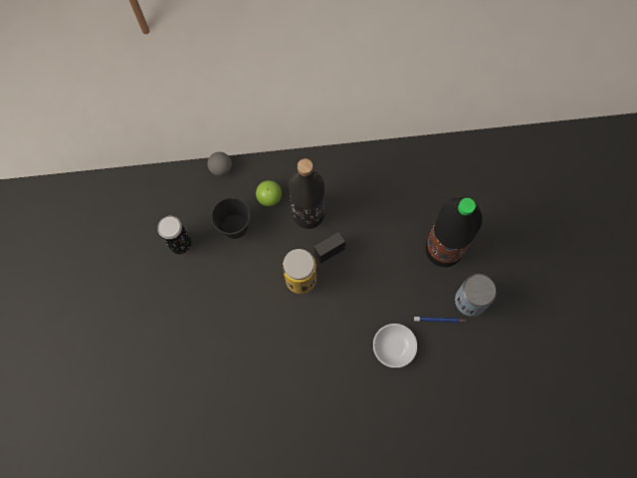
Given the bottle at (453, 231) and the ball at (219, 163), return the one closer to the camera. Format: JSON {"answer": "bottle"}
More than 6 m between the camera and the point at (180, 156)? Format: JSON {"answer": false}
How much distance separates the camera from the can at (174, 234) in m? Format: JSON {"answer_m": 1.69}
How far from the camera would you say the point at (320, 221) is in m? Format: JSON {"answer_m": 1.82}
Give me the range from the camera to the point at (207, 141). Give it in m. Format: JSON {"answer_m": 2.80}
